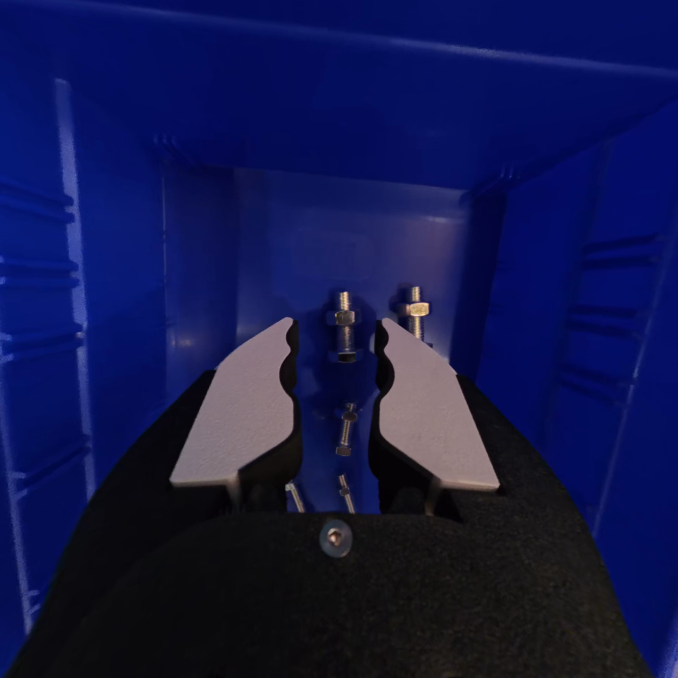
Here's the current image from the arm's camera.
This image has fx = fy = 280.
The spot at <520, 492> is at a depth of 6.1 cm.
Looking through the camera, the spot at <416, 314> is about 14.7 cm away.
Of the pair the spot at <319, 333> and the spot at <551, 465>, the one farther out is the spot at <319, 333>.
The picture puts the spot at <134, 287> at a depth of 13.5 cm.
Seen from the camera, the spot at <521, 420> lies at a depth of 13.6 cm.
The picture puts the spot at <532, 406> at a depth of 13.1 cm.
